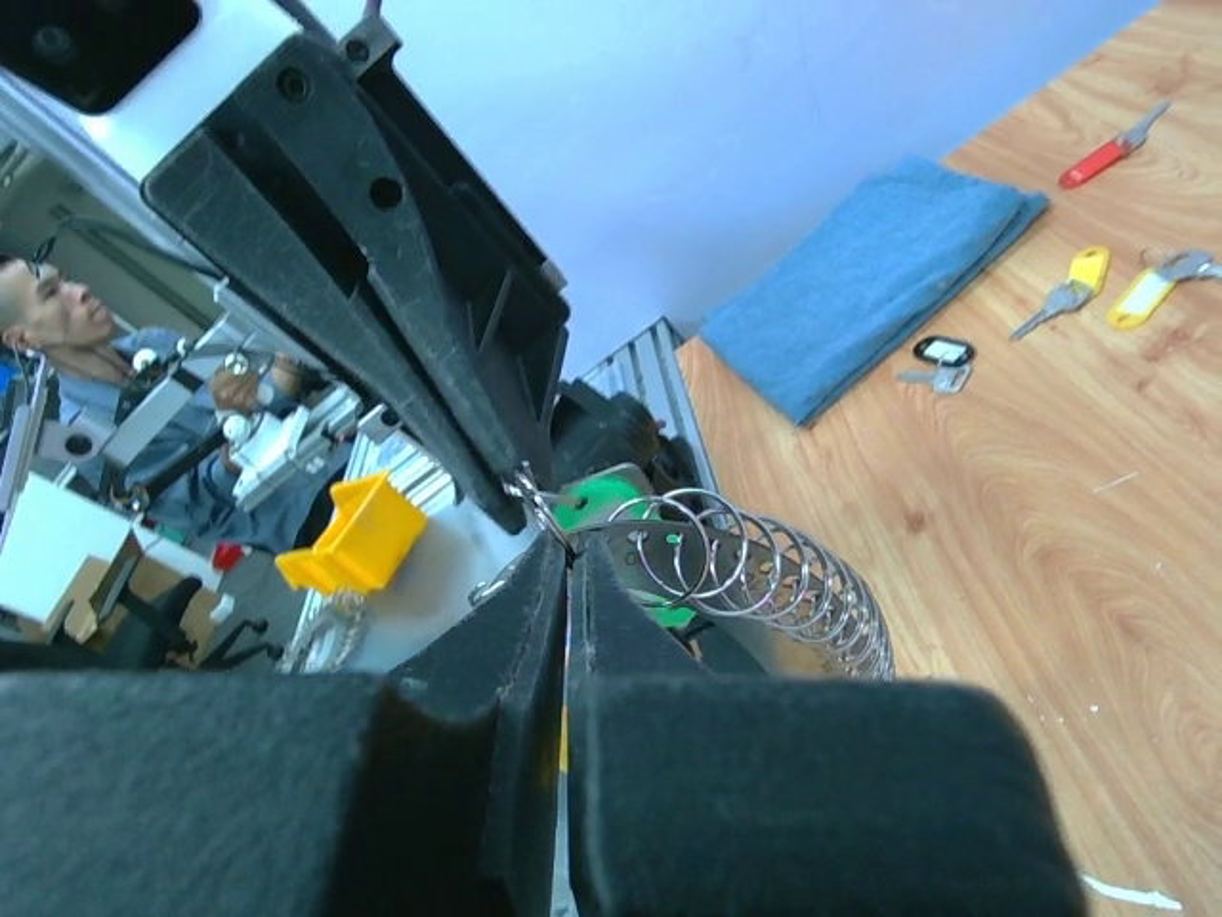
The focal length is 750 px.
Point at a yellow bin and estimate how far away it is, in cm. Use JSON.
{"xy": [375, 526], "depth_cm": 82.6}
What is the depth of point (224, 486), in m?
1.50
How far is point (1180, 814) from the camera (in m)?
0.29
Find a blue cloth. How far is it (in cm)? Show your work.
Pixel: (919, 228)
Edges: (745, 380), (977, 178)
Size in the image = √((977 - 745)² + (380 - 178)²) = 308 px
Physical size ≈ 23.5 cm
Distance = focal length · physical size / size in the image = 750 · 23.5 / 308 = 57.2 cm
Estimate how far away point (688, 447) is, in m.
0.63
